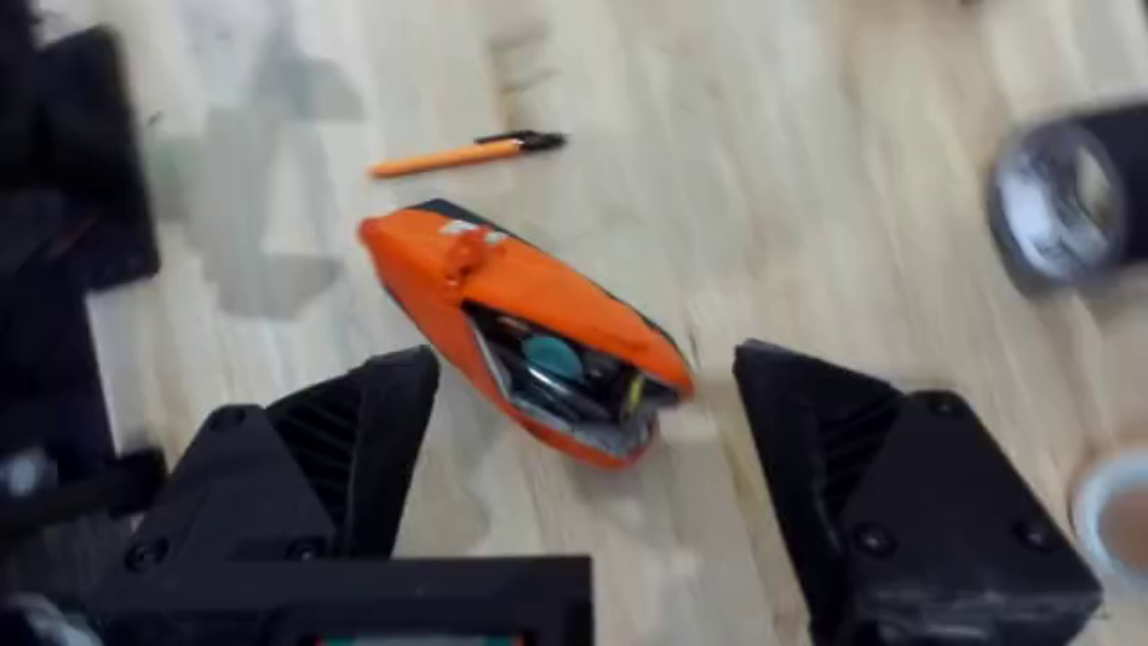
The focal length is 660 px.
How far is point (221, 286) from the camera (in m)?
0.498
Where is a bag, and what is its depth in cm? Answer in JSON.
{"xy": [485, 296], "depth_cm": 36.5}
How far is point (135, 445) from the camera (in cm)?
50.4
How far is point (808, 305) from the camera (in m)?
0.428
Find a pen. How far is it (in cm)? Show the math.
Location: (458, 157)
Edge pixels: (368, 172), (562, 134)
Apparent span = √((562 - 368)² + (172 - 134)²) = 198 px
Physical span ≈ 14.4 cm
Distance = focal length · physical span / apparent span = 660 · 14.4 / 198 = 48.0 cm
